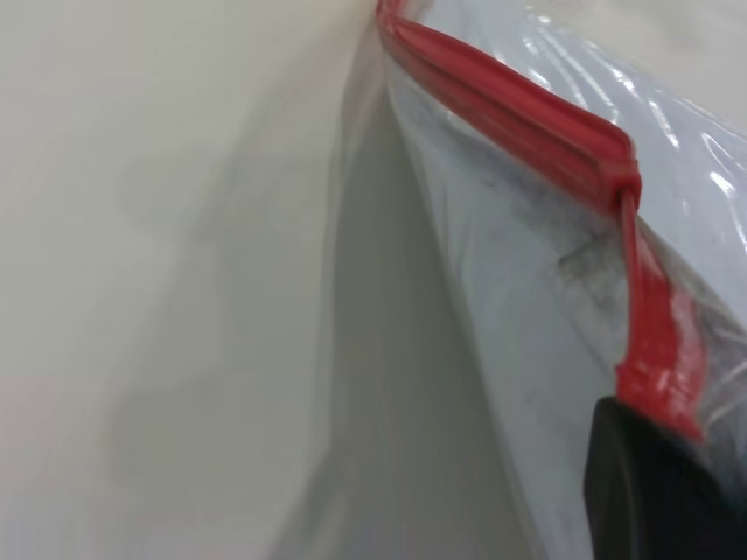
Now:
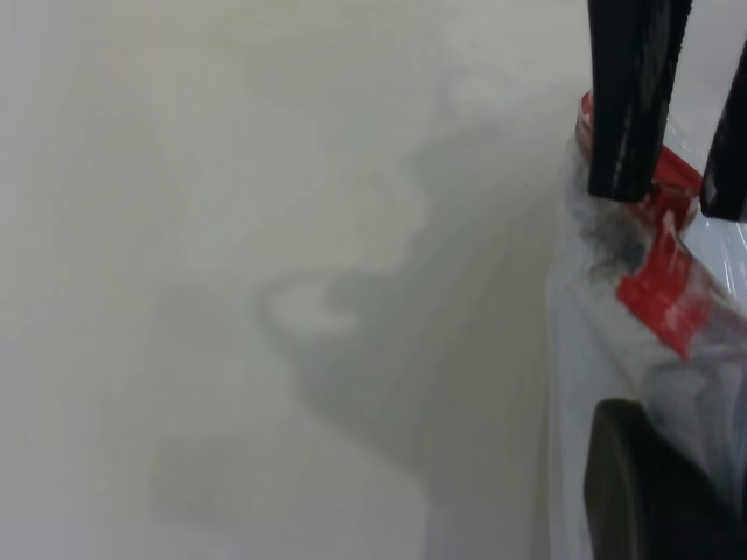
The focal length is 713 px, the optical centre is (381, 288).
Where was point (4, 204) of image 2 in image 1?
out of view
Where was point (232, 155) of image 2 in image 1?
out of view
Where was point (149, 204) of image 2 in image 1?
out of view
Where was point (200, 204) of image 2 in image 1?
out of view
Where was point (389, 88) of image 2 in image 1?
out of view
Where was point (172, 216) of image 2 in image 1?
out of view
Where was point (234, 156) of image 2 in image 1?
out of view
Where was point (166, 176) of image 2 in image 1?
out of view
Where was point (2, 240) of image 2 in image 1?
out of view
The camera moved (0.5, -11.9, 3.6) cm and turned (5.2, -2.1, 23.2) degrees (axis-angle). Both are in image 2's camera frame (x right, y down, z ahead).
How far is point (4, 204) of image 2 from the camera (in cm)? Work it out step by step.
In image 1: out of view, so can't triangulate
Depth ≈ 22.0 cm
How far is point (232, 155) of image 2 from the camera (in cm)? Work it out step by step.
In image 1: out of view, so can't triangulate
Depth ≈ 23.3 cm
